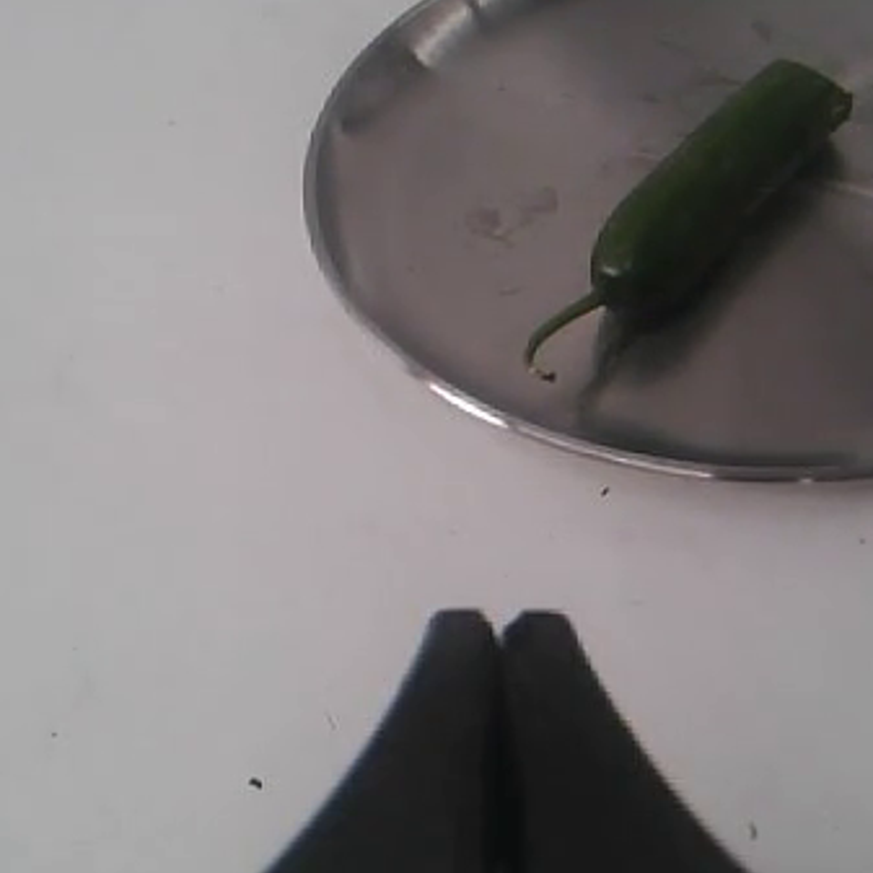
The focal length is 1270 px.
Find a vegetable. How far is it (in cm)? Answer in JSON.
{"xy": [705, 200], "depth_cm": 33.6}
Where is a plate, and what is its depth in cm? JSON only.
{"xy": [436, 138], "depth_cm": 40.2}
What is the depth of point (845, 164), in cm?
37.5
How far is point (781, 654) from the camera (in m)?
0.262
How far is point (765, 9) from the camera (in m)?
0.435
